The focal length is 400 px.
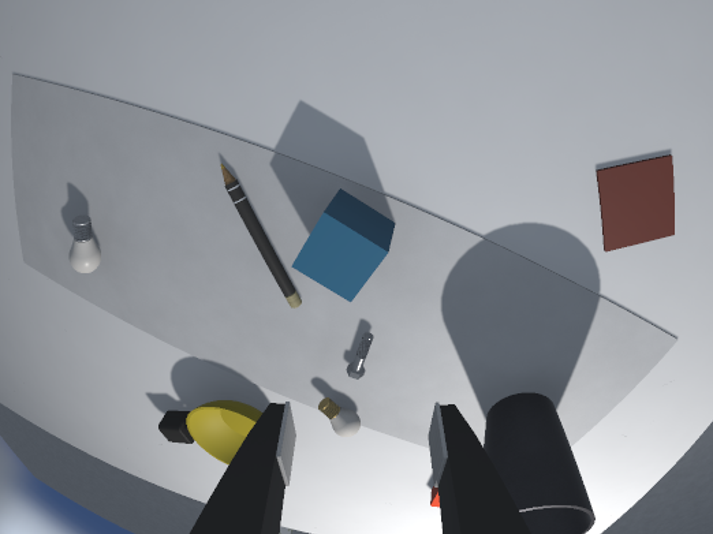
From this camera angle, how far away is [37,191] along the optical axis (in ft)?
0.927

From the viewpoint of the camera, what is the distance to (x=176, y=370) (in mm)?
360

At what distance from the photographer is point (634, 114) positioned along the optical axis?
0.179 metres

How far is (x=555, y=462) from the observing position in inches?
8.70

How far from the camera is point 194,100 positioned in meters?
0.225

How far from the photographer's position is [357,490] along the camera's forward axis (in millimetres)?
413

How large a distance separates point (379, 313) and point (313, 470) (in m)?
0.243

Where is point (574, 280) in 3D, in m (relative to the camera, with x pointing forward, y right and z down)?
(0.238, 0.146, 0.008)

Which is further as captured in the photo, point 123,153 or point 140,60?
point 123,153

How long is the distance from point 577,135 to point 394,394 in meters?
0.238

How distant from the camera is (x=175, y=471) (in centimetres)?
49.2

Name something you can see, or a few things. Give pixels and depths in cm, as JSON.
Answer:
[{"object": "block", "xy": [346, 246], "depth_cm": 21.0}, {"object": "bowl", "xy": [221, 426], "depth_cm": 38.1}, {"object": "tile", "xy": [637, 202], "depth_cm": 20.1}, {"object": "bulb", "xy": [340, 418], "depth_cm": 31.5}, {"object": "bolt", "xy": [359, 357], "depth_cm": 28.8}, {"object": "pen", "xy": [260, 238], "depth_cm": 25.4}]

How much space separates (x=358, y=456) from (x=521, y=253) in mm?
266

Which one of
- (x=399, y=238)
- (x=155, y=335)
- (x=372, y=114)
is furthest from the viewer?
(x=155, y=335)

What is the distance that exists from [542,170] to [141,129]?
0.264 m

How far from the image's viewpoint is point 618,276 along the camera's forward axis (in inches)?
9.04

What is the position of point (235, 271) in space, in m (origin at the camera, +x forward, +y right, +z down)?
(0.282, -0.089, 0.003)

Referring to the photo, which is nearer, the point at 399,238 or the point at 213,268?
the point at 399,238
